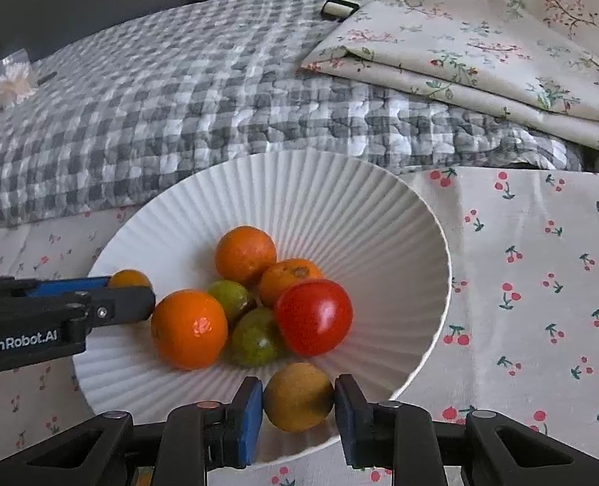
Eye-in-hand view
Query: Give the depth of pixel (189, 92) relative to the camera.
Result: About 37 cm.
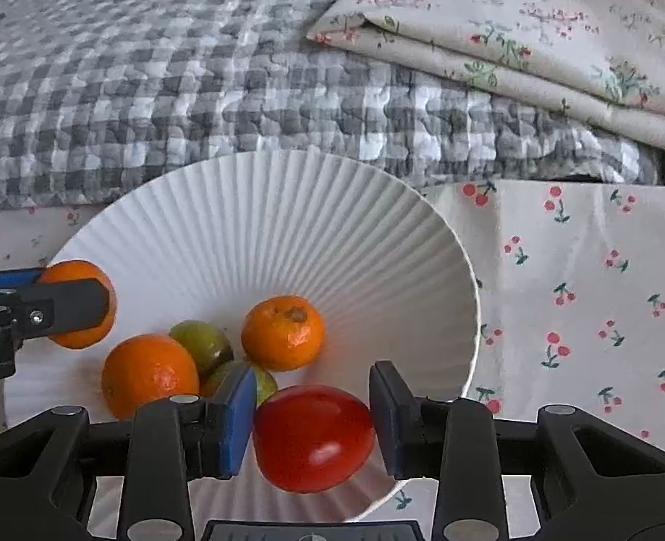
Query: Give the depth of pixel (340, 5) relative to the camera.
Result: About 33 cm.
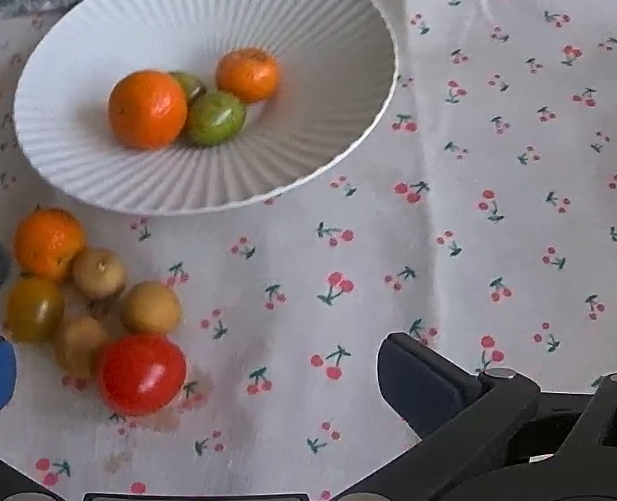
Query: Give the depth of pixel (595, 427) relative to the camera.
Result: About 8 cm.
